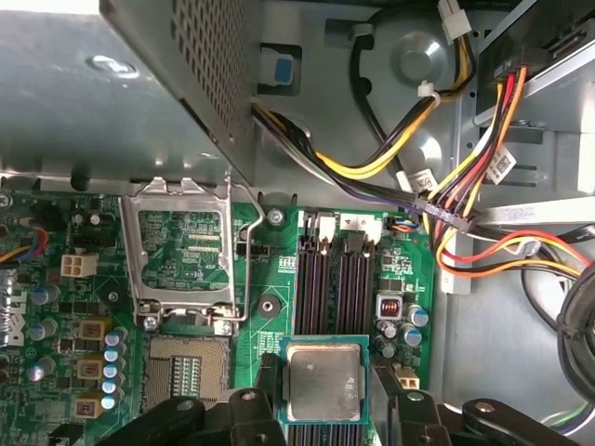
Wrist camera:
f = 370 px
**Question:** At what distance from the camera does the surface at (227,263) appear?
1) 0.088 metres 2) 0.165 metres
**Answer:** 2

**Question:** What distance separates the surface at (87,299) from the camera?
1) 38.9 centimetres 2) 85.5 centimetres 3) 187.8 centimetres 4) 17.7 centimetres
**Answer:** 4

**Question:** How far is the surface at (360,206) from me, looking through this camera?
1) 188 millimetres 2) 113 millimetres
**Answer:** 1

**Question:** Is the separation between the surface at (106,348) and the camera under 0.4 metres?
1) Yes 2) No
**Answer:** 1

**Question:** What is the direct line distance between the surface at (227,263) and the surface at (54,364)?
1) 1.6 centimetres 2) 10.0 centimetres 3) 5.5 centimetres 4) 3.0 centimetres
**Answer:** 2

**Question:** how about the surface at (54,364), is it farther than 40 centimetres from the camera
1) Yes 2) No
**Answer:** 2

